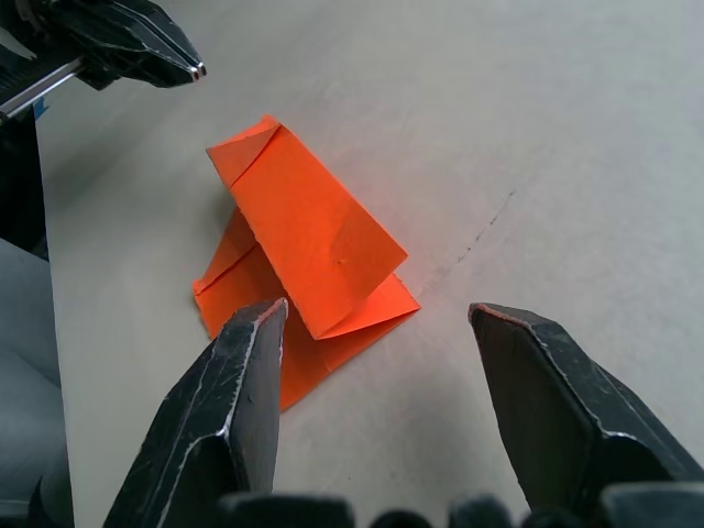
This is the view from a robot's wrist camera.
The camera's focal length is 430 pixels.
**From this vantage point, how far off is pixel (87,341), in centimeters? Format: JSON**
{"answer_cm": 21.3}

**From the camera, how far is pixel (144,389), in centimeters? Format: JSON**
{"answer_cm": 17.8}

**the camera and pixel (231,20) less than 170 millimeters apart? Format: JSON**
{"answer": false}

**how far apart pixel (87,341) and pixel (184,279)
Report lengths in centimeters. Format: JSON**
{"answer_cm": 6.3}

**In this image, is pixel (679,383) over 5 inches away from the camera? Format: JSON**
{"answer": false}

